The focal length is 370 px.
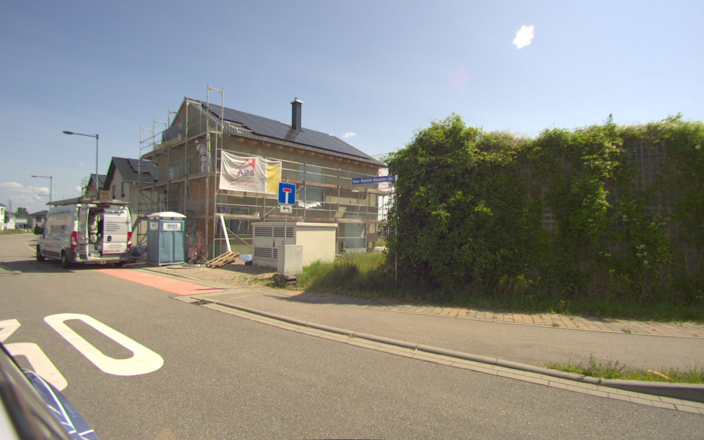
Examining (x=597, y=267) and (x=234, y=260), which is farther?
(x=234, y=260)

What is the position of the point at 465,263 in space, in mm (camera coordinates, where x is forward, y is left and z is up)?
(8197, -2669, -965)

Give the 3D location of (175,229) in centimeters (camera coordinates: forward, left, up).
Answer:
(1543, 722, -43)

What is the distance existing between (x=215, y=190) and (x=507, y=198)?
12.5 metres

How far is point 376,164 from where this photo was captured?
25845 mm

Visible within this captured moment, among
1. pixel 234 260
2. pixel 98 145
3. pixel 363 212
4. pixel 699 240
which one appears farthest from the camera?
pixel 363 212

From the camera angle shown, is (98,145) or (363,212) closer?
(98,145)

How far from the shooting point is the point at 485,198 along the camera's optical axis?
8.74 m

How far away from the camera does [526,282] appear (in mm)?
8104

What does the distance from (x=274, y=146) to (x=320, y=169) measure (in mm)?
3083

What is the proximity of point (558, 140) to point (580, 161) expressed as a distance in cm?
69

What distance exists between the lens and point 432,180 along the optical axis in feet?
30.6

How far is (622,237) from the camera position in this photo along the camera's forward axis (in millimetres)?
8008

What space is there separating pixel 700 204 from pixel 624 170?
1549 mm

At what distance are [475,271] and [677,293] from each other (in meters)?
4.10

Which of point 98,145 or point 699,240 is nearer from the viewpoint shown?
point 699,240

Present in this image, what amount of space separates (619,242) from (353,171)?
1759 centimetres

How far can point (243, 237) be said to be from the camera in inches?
728

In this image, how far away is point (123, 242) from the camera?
14618 mm

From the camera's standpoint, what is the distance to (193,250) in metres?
16.4

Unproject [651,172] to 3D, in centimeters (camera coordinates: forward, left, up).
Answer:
(814, -680, 101)

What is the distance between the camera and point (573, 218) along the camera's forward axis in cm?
831

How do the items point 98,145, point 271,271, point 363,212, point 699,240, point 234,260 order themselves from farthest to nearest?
point 363,212
point 98,145
point 234,260
point 271,271
point 699,240
